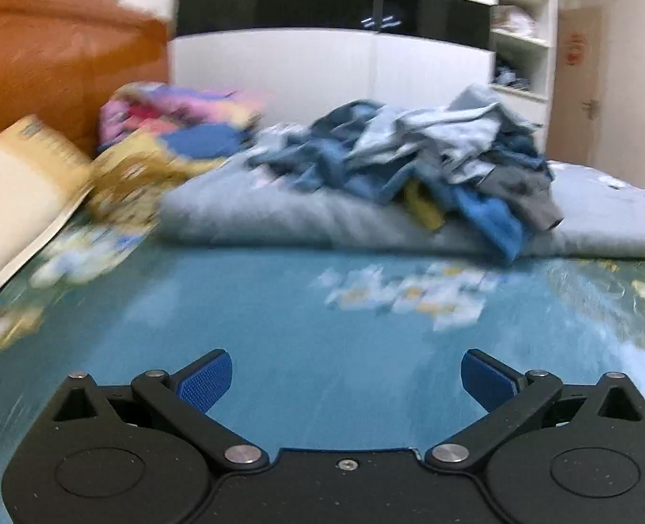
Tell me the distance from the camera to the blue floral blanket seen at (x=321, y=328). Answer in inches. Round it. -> I'd estimate 13 inches.
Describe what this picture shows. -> A black two-fingered gripper faces a bed with a rumpled pile of clothes and bedding on it, in a room with white furniture and a door behind.
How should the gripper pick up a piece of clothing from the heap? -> Pinch a loose fold of the top piece and lift slowly so the others don't come along.
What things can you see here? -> Bed, pillow, clothes, folded bedding, shelves, door, gripper
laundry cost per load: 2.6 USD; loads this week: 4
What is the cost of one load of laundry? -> 2.6 USD
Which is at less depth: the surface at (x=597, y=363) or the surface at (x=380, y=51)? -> The surface at (x=597, y=363) is closer to the camera.
